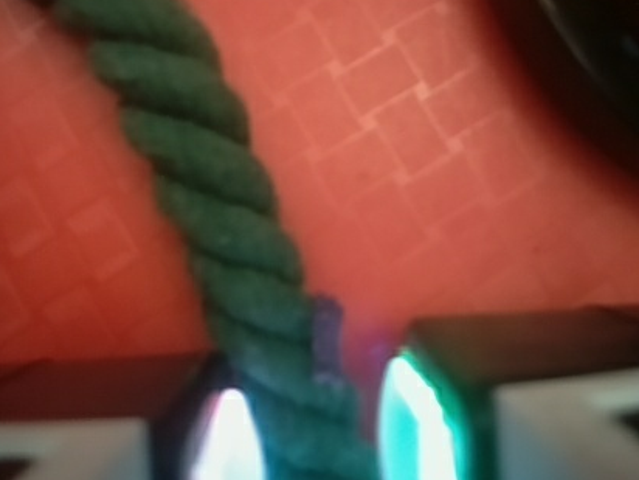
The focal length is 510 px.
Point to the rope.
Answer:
[196, 160]

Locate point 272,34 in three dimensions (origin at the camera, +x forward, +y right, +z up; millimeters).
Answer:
(72, -7, 29)

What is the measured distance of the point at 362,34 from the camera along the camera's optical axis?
7.3cm

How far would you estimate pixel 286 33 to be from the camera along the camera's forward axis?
7.2 cm

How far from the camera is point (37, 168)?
7.0cm

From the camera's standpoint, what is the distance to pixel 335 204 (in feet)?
0.236

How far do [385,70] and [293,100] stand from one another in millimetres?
14

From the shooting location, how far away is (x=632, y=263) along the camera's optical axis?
7.4cm

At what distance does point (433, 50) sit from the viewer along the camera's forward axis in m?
0.073

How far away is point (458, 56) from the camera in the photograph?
73 millimetres

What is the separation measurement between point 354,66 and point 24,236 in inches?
2.07

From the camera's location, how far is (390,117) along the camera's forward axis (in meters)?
0.073

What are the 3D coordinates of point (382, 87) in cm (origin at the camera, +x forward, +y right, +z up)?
(7.3, 0.9, 2.2)
